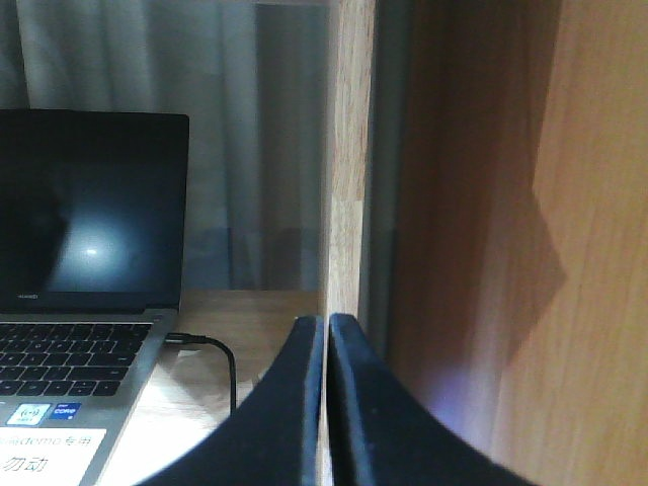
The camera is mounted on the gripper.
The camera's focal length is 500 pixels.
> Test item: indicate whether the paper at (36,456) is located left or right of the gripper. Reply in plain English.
From what I can see, left.
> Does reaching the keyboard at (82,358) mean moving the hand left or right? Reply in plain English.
From what I can see, left.
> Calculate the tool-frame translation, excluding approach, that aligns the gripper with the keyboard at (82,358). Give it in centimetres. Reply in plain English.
Go 20.2 cm to the left and 19.0 cm down.
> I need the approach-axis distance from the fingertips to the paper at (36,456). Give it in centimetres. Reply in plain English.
Still 15.0 cm.
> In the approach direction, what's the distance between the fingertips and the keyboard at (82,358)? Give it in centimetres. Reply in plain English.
Roughly 26.4 cm.
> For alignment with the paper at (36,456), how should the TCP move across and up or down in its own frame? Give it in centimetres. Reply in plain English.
The alignment correction needed for the paper at (36,456) in the gripper's own frame is 18.2 cm to the left and 18.3 cm down.
